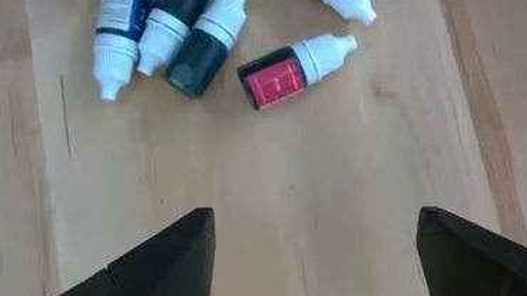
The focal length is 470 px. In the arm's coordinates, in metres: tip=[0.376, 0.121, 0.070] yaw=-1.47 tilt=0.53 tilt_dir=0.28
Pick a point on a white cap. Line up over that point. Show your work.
White cap: at (321, 53)
Going straight down, the gripper lands at: (330, 232)
Gap right in the image ≈ -0.002 m
Gap up in the image ≈ 0.069 m
Image right, in the arm's axes = (cos(yaw), sin(yaw)) = (cos(-1.47), sin(-1.47)) = (0.101, -0.995)
Image up, in the arm's axes = (-sin(yaw), cos(yaw)) = (0.995, 0.101)
Move = gap right × image right + gap up × image up = -0.002 × (0.101, -0.995) + 0.069 × (0.995, 0.101) = (0.068, 0.009) m
Goal = tip + move = (0.376, 0.121) + (0.068, 0.009) = (0.444, 0.130) m
Distance to move = √(0.068² + 0.009²) = 0.069 m
Lined up before the move (within 0.02 m)? 0.069 ≥ 0.02, so no
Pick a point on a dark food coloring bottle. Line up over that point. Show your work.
Dark food coloring bottle: at (277, 76)
Going straight down, the gripper lands at: (330, 232)
Gap right in the image ≈ -0.019 m
Gap up in the image ≈ 0.059 m
Image right, in the arm's axes = (cos(yaw), sin(yaw)) = (cos(-1.47), sin(-1.47)) = (0.101, -0.995)
Image up, in the arm's axes = (-sin(yaw), cos(yaw)) = (0.995, 0.101)
Move = gap right × image right + gap up × image up = -0.019 × (0.101, -0.995) + 0.059 × (0.995, 0.101) = (0.057, 0.025) m
Goal = tip + move = (0.376, 0.121) + (0.057, 0.025) = (0.433, 0.146) m
Distance to move = √(0.057² + 0.025²) = 0.062 m
Lined up before the move (within 0.02 m)? 0.062 ≥ 0.02, so no
